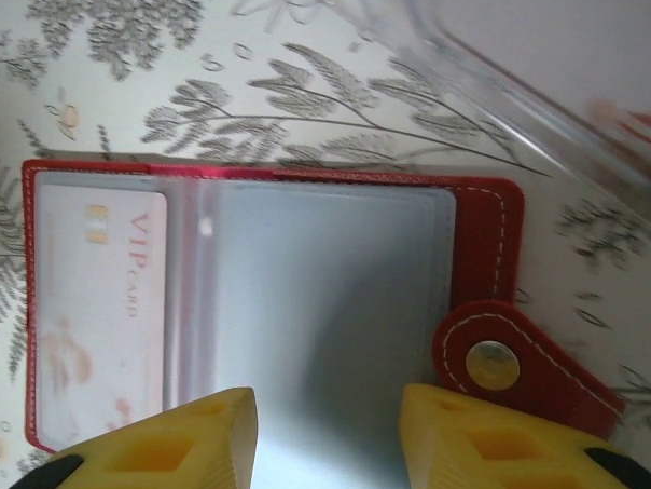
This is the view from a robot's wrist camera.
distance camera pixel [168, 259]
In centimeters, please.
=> 12.2
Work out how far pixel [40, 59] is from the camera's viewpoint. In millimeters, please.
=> 146
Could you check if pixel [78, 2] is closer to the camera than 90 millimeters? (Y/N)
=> N
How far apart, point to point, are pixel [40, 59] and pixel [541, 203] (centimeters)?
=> 16.6
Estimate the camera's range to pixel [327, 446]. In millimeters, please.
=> 107
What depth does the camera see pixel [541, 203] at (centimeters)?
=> 8.5
